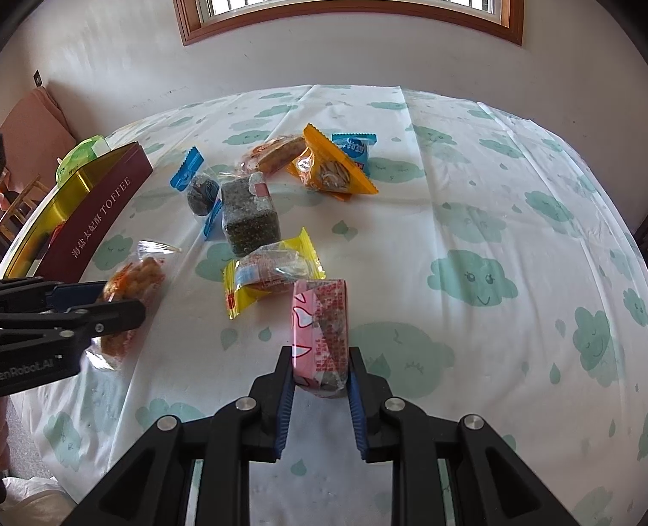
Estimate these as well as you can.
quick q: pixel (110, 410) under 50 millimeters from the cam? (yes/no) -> No
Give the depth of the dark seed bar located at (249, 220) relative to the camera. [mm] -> 163 millimeters
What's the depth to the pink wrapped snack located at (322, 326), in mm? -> 108 millimeters
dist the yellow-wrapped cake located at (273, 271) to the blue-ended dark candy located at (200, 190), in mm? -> 85 millimeters
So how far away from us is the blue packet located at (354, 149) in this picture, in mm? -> 218 millimeters
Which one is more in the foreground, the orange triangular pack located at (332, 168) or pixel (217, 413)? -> Pixel (217, 413)
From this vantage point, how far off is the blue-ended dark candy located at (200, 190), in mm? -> 164 millimeters
